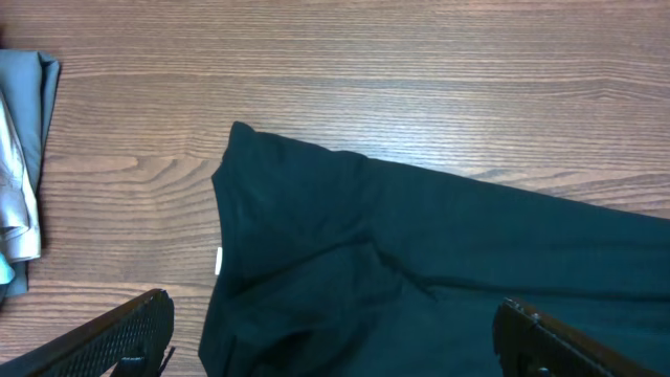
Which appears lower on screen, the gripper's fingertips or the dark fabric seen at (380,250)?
In the photo, the gripper's fingertips appear lower than the dark fabric seen at (380,250).
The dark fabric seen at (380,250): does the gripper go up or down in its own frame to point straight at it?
To aim directly at the dark fabric seen at (380,250), the end effector must shift, in its own frame, down.
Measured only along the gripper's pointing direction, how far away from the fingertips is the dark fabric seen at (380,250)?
Along where the gripper points, the separation between its tips and the dark fabric seen at (380,250) is 0.190 m.
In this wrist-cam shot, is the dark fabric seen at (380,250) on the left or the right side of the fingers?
In this image, the dark fabric seen at (380,250) sits on the gripper's right.
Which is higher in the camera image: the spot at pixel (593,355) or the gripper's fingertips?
The gripper's fingertips are higher in the camera image.
